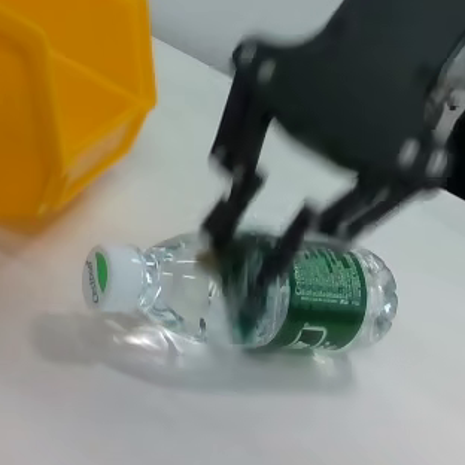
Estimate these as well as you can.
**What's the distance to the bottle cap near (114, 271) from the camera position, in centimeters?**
around 42.1 centimeters

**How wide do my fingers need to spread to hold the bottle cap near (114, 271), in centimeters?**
around 3.1 centimeters

